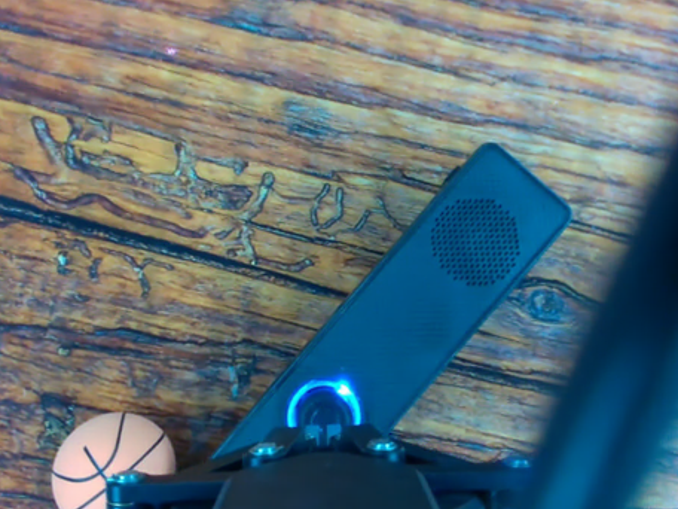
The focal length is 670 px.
[request] how far is point (402, 344) from point (124, 381) in real life
A) 34 mm
B) 160 mm
C) 74 mm
D) 16 mm
[reply] B
[request] What depth does the camera see point (402, 344) at?
A) 332 mm
B) 724 mm
[reply] A
[request] Give the depth of point (124, 381) relative to the camera.
A) 374 mm
B) 637 mm
[reply] A
[request] Checking: how far is point (3, 454) from my camera right now?
A) 370 mm
B) 69 mm
C) 121 mm
D) 211 mm
[reply] A
[request] What's the distance from my viewpoint to point (611, 125)?
A) 837 mm
B) 576 mm
C) 397 mm
[reply] C
[request] Point (216, 171) and point (611, 125): distance?
A) 83 mm
B) 138 mm
C) 385 mm
D) 231 mm
[reply] D
[request] How far is point (216, 171) from me, looking through this camera?
A) 169 mm
B) 252 mm
C) 377 mm
[reply] C
